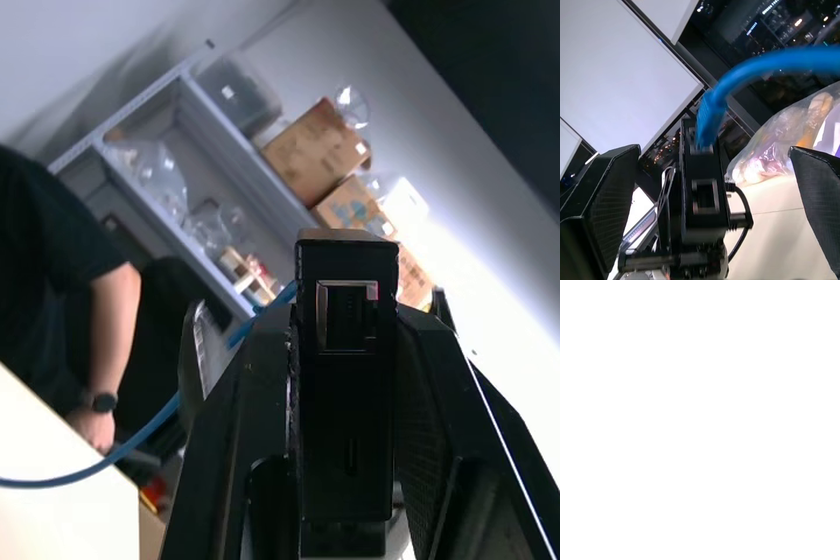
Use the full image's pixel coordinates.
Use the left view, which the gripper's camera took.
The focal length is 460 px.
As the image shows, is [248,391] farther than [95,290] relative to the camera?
No

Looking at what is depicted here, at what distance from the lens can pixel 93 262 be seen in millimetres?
961

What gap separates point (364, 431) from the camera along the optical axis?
92 millimetres

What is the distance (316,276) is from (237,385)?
31 mm

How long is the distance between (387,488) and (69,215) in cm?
97.4

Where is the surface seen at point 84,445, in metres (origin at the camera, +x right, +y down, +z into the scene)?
(-0.273, 0.231, 0.643)

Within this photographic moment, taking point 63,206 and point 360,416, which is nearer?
point 360,416

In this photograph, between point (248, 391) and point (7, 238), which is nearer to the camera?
point (248, 391)

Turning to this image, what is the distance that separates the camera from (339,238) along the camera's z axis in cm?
9.3

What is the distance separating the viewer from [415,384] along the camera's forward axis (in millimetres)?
74

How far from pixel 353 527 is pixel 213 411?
55 mm

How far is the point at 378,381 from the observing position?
9.0cm

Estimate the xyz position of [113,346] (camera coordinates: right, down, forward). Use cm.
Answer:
(-35.8, 14.5, 99.7)

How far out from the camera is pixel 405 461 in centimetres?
8.2

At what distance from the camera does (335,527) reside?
0.328 feet

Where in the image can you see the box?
[313,151]

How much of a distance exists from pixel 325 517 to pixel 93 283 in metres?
0.97

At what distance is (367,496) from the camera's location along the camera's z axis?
3.76 inches
